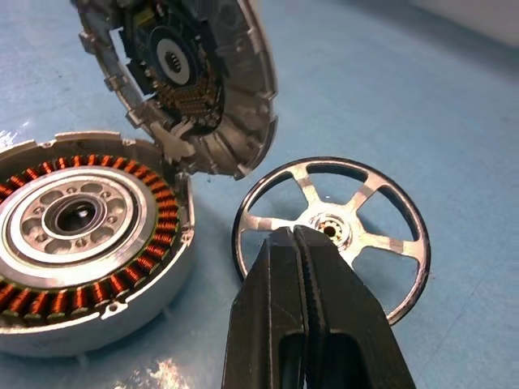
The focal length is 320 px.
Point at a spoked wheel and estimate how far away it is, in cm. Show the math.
Position in the image: (337, 220)
Edges: (242, 203), (429, 260)
Span in pixels = √((429 − 242)² + (260 − 203)²) = 195 px
Actual span ≈ 8.4 cm
Distance from the camera = focal length × actual span ÷ span in pixels = 320 × 8.4 ÷ 195 = 13.8 cm
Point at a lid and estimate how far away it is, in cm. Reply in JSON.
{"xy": [193, 80], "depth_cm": 11.4}
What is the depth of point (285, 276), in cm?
7.2
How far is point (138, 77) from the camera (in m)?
0.13
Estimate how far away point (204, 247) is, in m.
0.16
